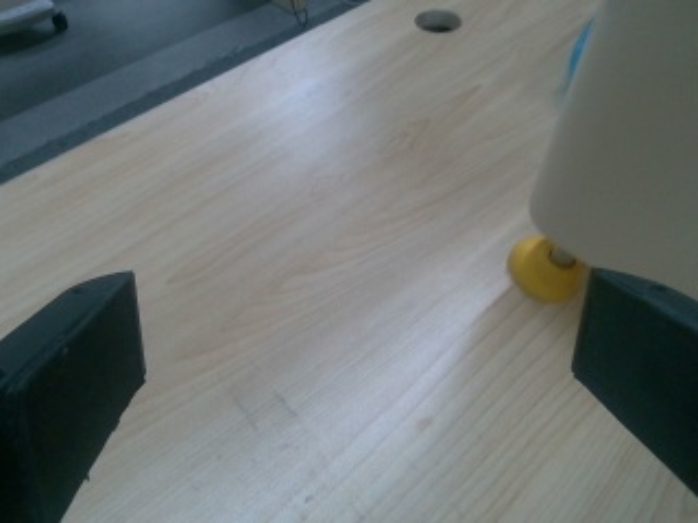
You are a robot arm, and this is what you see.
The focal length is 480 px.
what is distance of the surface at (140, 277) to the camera 316 millimetres
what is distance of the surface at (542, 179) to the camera 246 millimetres
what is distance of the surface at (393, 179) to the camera 374 millimetres
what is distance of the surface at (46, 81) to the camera 1435 millimetres
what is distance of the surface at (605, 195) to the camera 214 millimetres
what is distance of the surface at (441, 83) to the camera 447 millimetres
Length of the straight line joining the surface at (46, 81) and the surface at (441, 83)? 1506 millimetres
